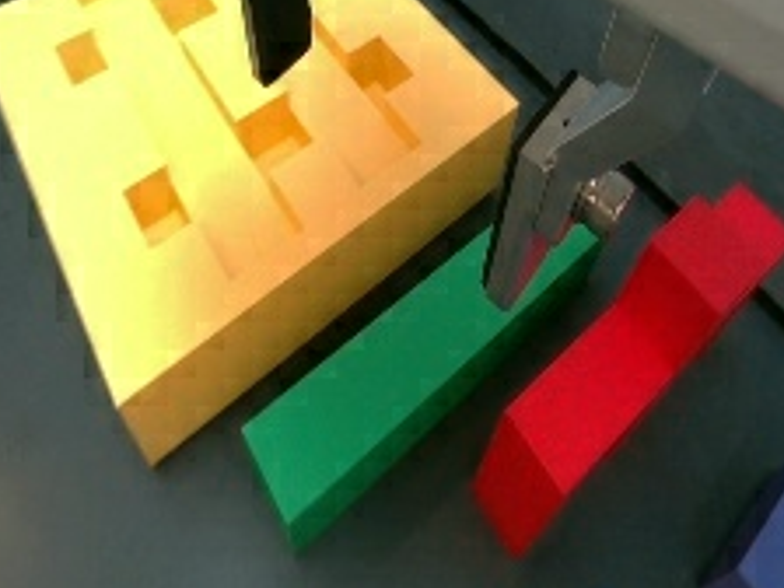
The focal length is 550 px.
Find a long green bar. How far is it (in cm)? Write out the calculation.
Position in the image: (348, 421)
Endpoints: (375, 318), (457, 405)
Apparent size = sqrt((457 - 375)^2 + (405 - 318)^2) = 120 px
True size: about 5.3 cm
Distance from the camera = focal length * true size / apparent size = 550 * 5.3 / 120 = 24.3 cm
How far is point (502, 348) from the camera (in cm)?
27.2
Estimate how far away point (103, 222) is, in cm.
25.3
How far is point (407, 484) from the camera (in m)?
0.26
